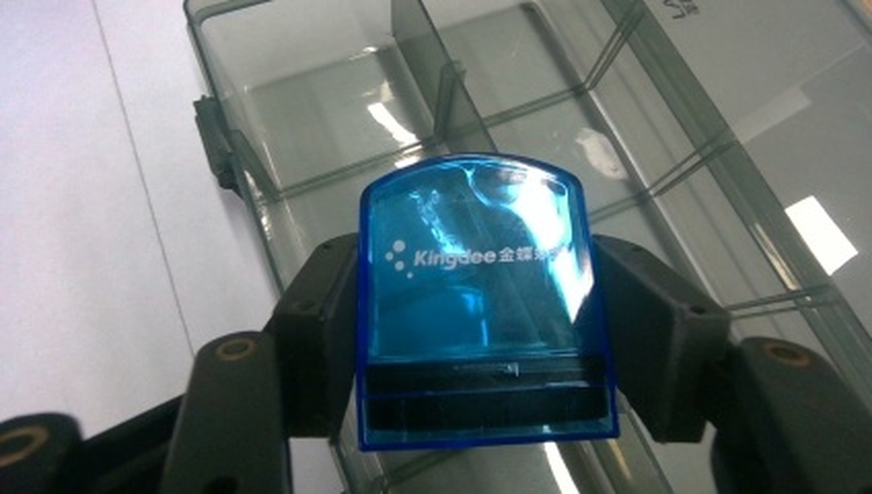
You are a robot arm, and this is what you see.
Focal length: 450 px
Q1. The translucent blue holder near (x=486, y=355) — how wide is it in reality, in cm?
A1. Approx. 4.4 cm.

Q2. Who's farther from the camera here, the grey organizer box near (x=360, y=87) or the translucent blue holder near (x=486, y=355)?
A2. The grey organizer box.

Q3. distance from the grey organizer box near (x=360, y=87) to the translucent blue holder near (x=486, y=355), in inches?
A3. Approx. 5.0 in.

